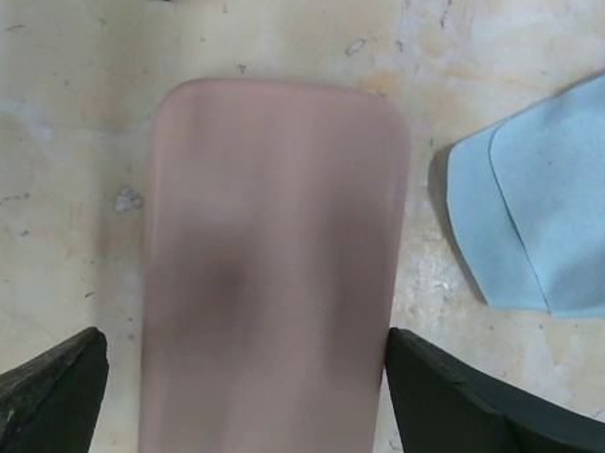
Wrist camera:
fingers to the light blue cloth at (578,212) how far
Give it in mm. Return JSON.
=> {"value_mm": 108}
Lateral shift needed to align the end effector with the pink oblong case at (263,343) (mm)? Return JSON. Count right as positive.
=> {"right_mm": 4}
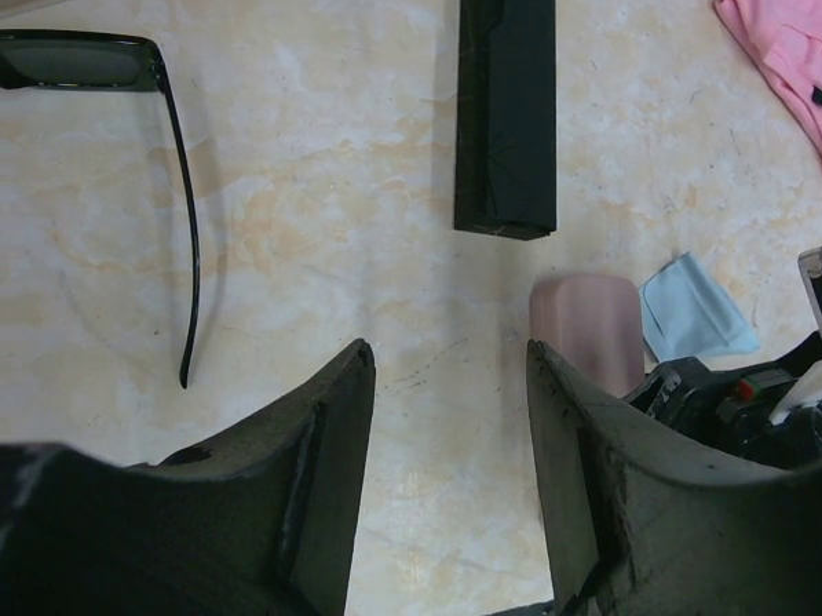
fingers to the pink oblong case at (588,330) how far
Give it in mm. Return JSON.
=> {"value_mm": 203}
Lateral shift needed to align the end effector with the black oblong case at (506,93) (mm)? Return JSON. Positive means right.
=> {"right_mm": 30}
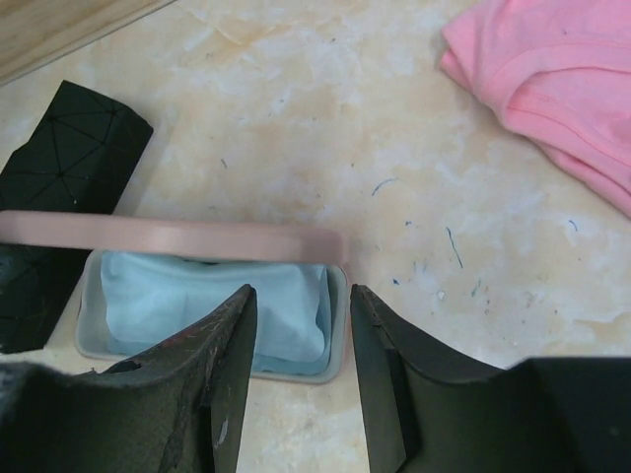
fingers to the bright pink garment at (552,88) how far
Give it in mm. Return JSON.
=> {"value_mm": 182}
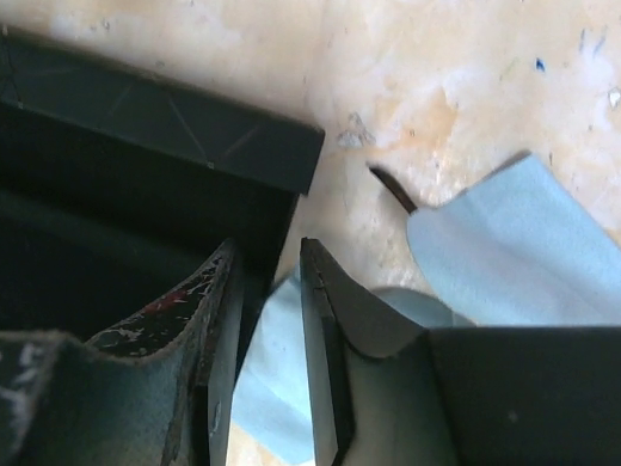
fingers to the light blue cloth at (524,239) how far
Give it in mm. Return JSON.
=> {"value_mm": 82}
